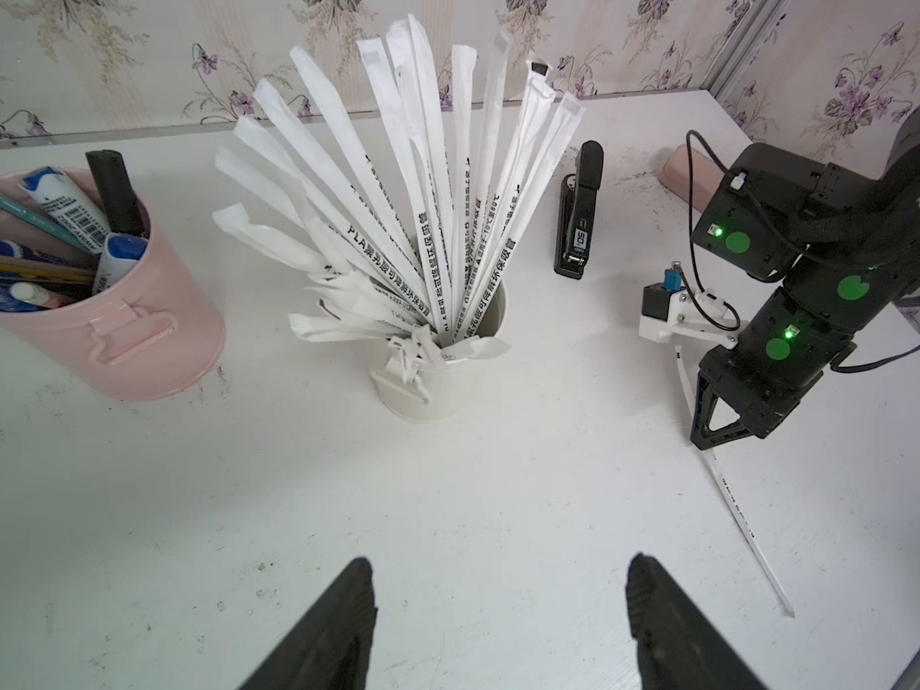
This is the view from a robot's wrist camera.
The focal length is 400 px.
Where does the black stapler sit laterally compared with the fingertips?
7.6 cm right

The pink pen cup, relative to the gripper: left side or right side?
left

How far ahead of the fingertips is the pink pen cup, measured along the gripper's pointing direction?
15.6 cm

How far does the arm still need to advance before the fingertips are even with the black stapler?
41.0 cm

